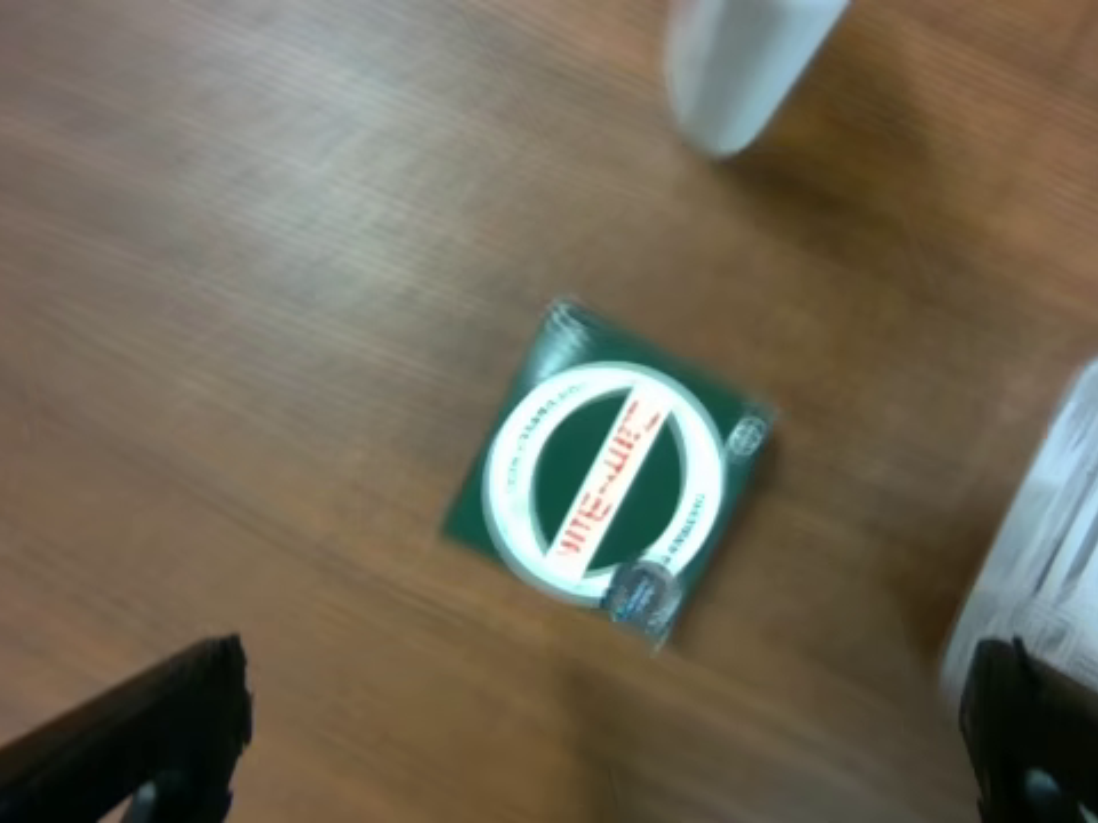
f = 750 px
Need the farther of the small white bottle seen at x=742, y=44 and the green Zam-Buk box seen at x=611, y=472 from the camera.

The green Zam-Buk box.

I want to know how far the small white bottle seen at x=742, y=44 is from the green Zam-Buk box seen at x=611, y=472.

Approximately 9.5 centimetres.

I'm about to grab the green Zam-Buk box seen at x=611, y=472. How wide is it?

Approximately 6.0 centimetres.

